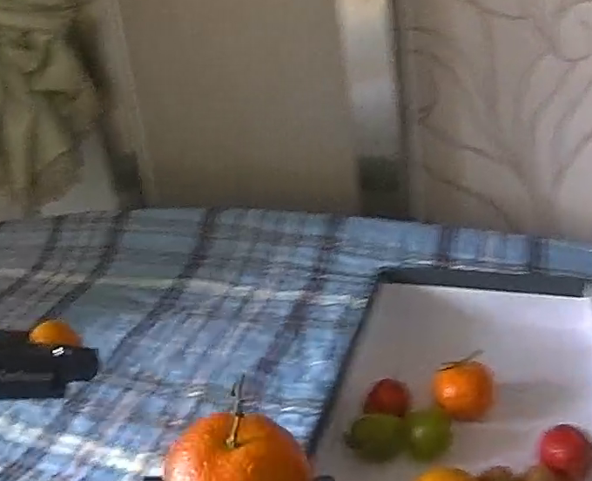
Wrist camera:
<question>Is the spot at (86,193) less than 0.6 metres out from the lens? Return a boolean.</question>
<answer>false</answer>
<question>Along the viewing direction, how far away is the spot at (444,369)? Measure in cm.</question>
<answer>38.2 centimetres</answer>
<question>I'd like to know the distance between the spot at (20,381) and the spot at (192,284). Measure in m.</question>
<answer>0.365 metres</answer>
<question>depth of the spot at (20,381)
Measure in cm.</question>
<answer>22.8 centimetres</answer>
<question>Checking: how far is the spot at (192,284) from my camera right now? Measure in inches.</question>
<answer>23.3 inches</answer>
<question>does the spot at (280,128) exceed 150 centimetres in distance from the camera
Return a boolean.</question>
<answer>false</answer>
